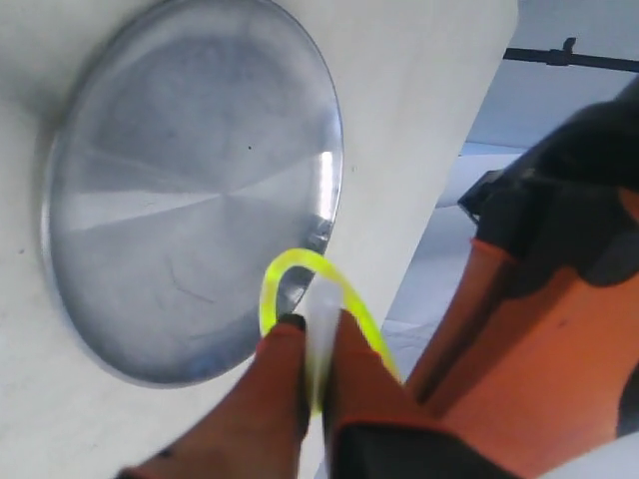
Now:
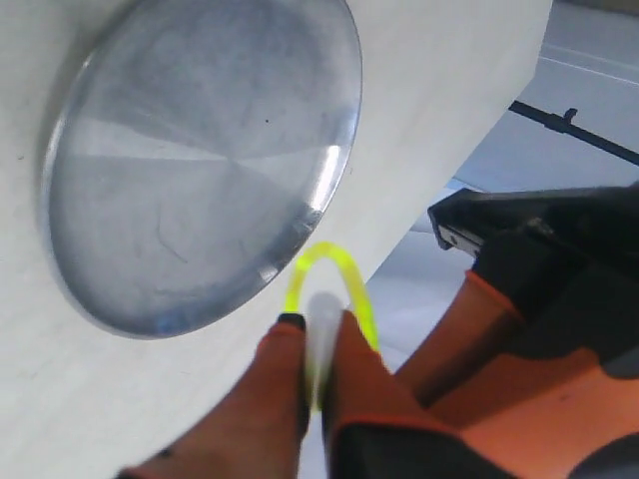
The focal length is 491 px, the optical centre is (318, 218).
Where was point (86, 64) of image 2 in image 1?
[53, 148]
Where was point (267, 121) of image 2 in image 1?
[250, 147]
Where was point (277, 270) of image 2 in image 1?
[303, 288]
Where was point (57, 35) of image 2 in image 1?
[20, 128]
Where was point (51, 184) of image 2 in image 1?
[55, 265]
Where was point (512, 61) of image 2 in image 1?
[488, 15]
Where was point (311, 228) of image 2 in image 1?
[324, 237]
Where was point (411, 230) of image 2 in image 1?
[437, 207]
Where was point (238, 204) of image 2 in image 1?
[245, 233]
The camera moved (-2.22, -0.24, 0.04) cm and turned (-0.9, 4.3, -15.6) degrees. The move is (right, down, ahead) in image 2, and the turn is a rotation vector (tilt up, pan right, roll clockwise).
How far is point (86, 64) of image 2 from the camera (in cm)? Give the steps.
Same point in image 1: (53, 148)
Lens distortion: small
With the camera's turn undone = (53, 148) rotated by (0.9, -4.3, 15.6) degrees = (34, 60)
Disparity in x = 34 - 86 = -52 px
Pixels from centre = 34 - 318 = -284 px
Depth = (focal length * move right - pixels from centre * move ahead) / disparity = (491 * (-2.22) - (-284) * 0.04) / (-52) = (-1090.02 - (-11.36)) / (-52) = -1078.66 / (-52) = 20.7 cm
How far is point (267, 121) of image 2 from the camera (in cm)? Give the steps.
Same point in image 1: (250, 147)
Lens distortion: small
With the camera's turn undone = (250, 147) rotated by (0.9, -4.3, 15.6) degrees = (235, 117)
Disparity in x = 235 - 267 = -32 px
Pixels from centre = 235 - 318 = -83 px
Depth = (focal length * move right - pixels from centre * move ahead) / disparity = (491 * (-2.22) - (-83) * 0.04) / (-32) = (-1090.02 - (-3.32)) / (-32) = -1086.7 / (-32) = 34.0 cm
